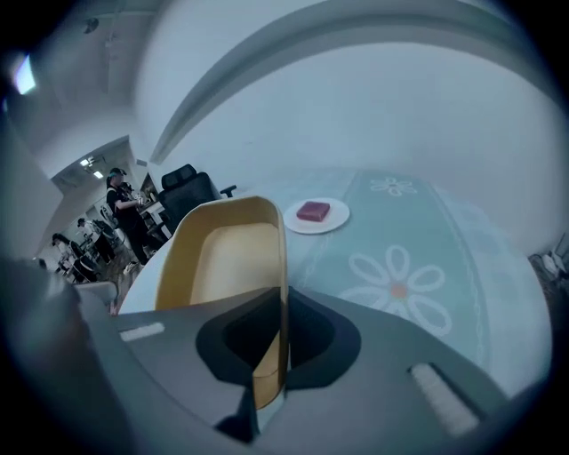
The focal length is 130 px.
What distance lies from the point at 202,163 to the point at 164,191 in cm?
44.2

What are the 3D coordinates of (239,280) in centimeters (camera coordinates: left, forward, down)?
(5.0, 13.7, 6.1)

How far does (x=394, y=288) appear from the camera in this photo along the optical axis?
5.59 inches

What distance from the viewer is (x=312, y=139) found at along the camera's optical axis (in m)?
0.61

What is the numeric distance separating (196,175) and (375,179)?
1.42m

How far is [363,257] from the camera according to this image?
0.20 meters

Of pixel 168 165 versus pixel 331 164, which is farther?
pixel 168 165

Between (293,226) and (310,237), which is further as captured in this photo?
(293,226)

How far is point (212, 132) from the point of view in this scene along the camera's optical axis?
87.0cm

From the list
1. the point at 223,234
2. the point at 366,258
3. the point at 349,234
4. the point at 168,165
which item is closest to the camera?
the point at 223,234

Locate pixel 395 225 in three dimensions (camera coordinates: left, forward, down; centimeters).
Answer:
(-22.5, 23.0, 0.1)

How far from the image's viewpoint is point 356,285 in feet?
0.53

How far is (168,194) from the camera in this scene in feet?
3.29

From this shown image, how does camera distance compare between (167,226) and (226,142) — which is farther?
(167,226)

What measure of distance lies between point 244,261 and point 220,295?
0.157 feet

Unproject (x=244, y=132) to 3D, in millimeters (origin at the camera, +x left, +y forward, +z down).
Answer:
(262, 756, -599)

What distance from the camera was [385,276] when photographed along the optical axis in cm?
15.9

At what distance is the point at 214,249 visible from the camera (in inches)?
5.99

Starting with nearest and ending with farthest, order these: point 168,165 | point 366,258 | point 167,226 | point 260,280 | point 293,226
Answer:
1. point 260,280
2. point 366,258
3. point 293,226
4. point 167,226
5. point 168,165

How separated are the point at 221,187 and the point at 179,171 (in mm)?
485

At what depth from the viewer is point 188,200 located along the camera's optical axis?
3.613 ft

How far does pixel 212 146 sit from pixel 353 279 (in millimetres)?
1281

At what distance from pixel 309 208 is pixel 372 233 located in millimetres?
143
